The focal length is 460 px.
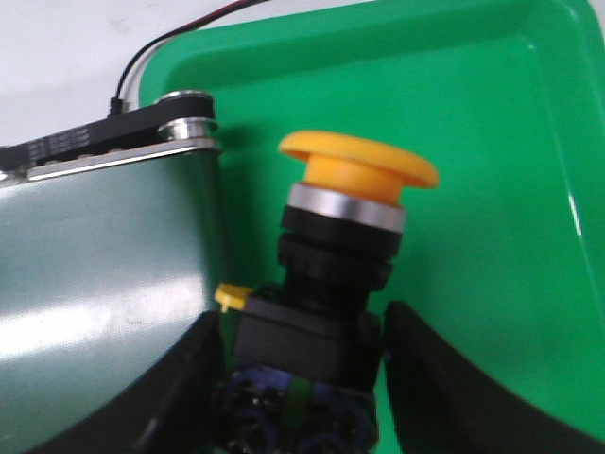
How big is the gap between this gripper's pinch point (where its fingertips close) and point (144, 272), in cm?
10.6

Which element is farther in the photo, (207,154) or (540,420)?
(207,154)

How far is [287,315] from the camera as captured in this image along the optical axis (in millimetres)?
102

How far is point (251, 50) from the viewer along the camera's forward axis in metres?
0.257

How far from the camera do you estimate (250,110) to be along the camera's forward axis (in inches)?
10.96

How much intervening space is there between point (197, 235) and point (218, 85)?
0.109 metres

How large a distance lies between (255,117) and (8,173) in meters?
0.131

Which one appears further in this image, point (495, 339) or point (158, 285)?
point (495, 339)

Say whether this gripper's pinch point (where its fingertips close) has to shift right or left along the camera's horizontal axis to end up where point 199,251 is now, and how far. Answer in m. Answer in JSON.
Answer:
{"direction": "left", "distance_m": 0.047}

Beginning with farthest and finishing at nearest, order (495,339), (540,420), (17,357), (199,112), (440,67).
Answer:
(440,67)
(495,339)
(199,112)
(17,357)
(540,420)

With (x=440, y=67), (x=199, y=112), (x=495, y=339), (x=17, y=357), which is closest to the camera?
(x=17, y=357)

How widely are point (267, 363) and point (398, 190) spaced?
5.0 centimetres

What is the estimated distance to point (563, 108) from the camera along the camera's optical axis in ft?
0.907

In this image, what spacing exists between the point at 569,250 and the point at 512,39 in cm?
13.4

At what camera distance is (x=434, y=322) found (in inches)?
10.52

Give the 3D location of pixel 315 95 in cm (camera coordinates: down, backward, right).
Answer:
(-7.4, -28.2, 0.6)

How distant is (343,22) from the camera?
0.258 meters

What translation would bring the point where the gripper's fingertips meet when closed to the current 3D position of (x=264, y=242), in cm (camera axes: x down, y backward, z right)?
(-1.7, -15.1, -2.5)

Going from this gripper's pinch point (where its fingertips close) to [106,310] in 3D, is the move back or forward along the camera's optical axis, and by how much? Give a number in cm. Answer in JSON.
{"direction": "forward", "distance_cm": 7.7}

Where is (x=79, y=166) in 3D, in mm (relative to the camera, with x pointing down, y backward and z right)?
(-22, -200, -97)

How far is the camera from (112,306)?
0.195 metres

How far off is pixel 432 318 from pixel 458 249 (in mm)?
43

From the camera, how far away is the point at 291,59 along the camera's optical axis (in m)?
0.270

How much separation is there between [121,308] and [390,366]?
0.144 m

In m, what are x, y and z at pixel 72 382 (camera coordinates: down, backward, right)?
(0.067, -0.190, -0.095)

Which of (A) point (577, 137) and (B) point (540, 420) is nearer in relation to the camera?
(B) point (540, 420)

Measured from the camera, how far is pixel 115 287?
0.642 ft
